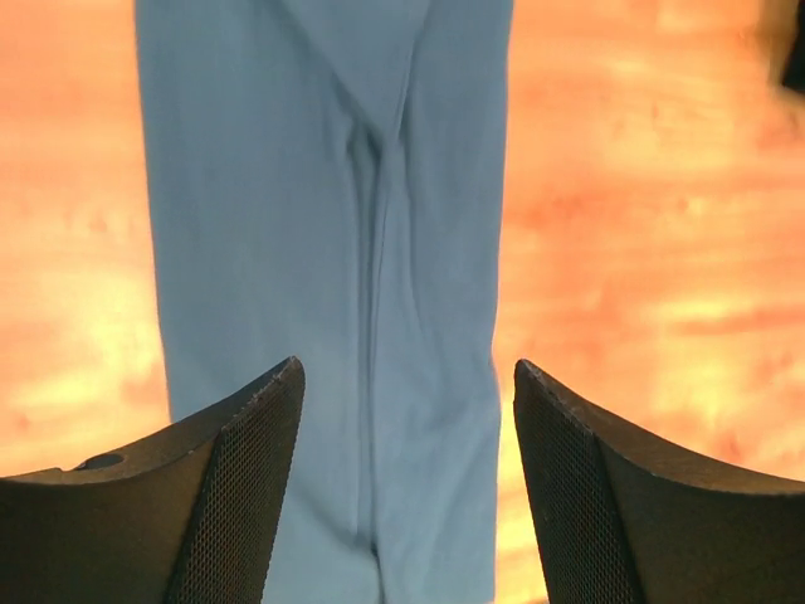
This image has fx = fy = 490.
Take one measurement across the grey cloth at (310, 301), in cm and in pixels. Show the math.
Physical size ≈ 23.2 cm
Opposite edges: (159, 301), (496, 301)
Size in pixels = 496 − 159 = 337 px
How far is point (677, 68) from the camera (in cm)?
38.9
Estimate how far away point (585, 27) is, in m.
0.35
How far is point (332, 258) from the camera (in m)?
0.32
